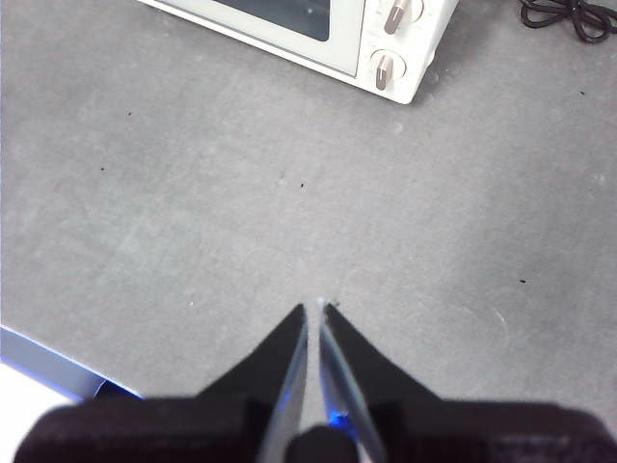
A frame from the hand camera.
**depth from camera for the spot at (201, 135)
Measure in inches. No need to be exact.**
It's 19 in away.

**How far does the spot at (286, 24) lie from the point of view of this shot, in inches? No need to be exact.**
About 18 in.

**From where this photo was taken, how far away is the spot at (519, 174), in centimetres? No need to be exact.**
Roughly 48 cm from the viewpoint.

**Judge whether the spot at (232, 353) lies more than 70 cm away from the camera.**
No.

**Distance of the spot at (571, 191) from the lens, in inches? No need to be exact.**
Roughly 19 in.

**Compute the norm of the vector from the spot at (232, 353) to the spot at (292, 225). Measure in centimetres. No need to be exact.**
roughly 14 cm

